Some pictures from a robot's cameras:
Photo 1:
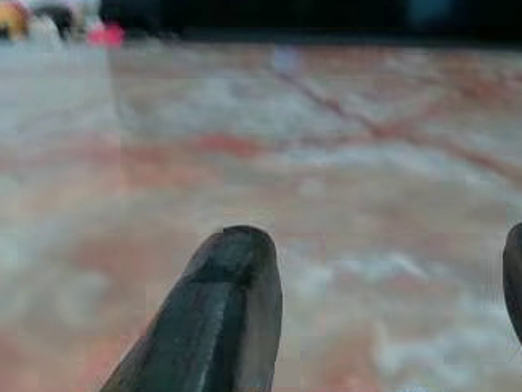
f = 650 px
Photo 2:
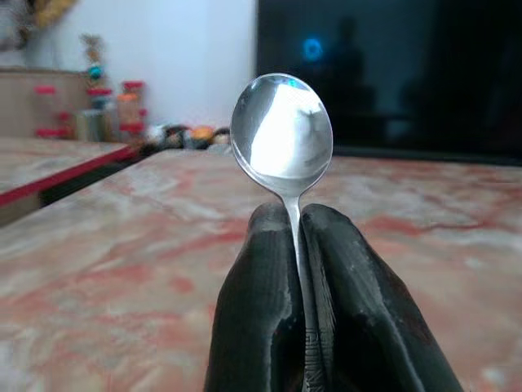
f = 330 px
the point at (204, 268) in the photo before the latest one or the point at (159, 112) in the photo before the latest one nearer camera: The point at (204, 268) in the photo before the latest one
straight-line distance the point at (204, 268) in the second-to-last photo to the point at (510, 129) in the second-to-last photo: 49.1 cm
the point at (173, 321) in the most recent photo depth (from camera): 24.9 cm
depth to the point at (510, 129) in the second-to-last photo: 52.0 cm
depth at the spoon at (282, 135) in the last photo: 12.1 cm
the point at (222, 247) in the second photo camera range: 35.6 cm
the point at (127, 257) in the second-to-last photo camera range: 32.8 cm
